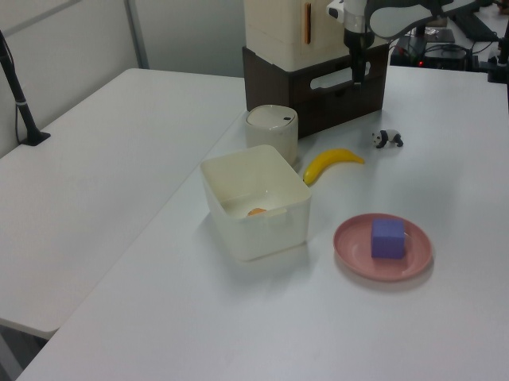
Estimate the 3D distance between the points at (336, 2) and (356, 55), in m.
0.133
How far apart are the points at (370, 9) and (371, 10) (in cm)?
0.6
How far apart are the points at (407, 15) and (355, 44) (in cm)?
22.2
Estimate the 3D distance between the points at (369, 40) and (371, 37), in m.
0.009
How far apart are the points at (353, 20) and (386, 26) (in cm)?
14.8
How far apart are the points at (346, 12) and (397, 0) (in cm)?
17.8
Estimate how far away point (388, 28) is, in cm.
98.7
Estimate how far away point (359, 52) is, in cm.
119.0
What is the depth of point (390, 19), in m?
0.972
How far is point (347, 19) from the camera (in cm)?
112.8
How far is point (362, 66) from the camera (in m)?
1.186
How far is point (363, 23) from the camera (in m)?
1.113
